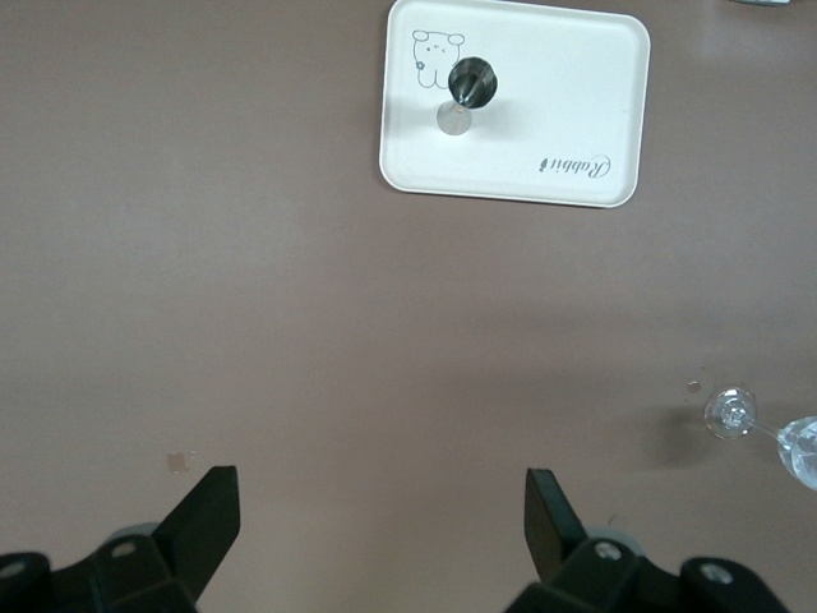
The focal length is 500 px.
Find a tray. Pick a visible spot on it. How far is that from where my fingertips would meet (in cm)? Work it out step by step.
Where the fingertips would meet: at (381, 499), depth: about 16.4 cm
Tray: at (554, 139), depth: about 58.4 cm
Forward = object depth - fingertip depth = 58.4 - 16.4 = 42.0 cm
Right of the fingertips: about 17.9 cm
Down from the fingertips: about -26.6 cm
Total distance = sqrt(forward^2 + right^2 + down^2) = sqrt(42.0^2 + 17.9^2 + (-26.6)^2) = 52.8 cm
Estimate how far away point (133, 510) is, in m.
0.59
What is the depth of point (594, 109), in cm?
58.4
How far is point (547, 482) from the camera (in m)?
0.14
